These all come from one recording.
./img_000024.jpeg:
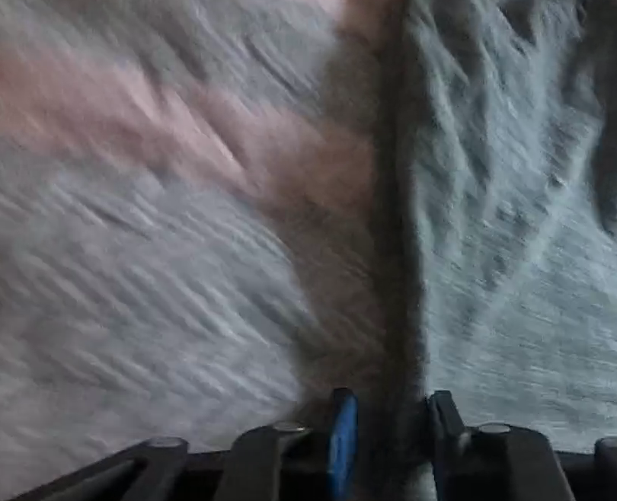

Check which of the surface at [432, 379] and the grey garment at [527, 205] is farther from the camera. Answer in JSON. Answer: {"estimate": "grey garment at [527, 205]"}
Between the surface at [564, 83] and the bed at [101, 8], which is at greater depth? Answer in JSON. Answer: {"estimate": "surface at [564, 83]"}
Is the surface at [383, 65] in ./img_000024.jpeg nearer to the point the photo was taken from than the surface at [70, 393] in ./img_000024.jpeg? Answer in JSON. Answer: {"estimate": false}
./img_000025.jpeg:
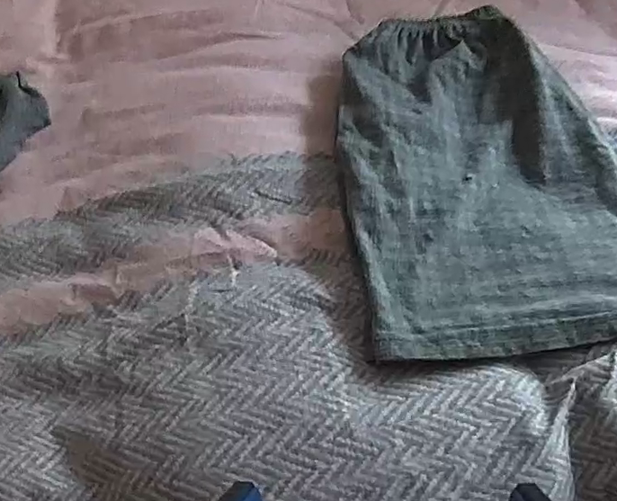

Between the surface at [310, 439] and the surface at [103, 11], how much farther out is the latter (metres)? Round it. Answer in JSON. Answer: {"estimate_m": 0.32}
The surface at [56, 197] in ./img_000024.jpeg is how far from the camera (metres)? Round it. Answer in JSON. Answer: {"estimate_m": 0.15}
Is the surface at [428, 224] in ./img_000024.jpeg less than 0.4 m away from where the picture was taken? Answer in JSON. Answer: {"estimate": true}
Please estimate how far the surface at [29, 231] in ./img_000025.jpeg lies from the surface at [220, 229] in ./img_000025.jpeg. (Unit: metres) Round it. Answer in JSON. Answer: {"estimate_m": 0.16}
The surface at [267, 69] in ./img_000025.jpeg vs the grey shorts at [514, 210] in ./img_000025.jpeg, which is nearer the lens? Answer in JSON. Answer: {"estimate": "grey shorts at [514, 210] in ./img_000025.jpeg"}
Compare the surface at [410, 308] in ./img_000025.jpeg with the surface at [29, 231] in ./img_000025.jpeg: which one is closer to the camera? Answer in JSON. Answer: {"estimate": "surface at [410, 308] in ./img_000025.jpeg"}
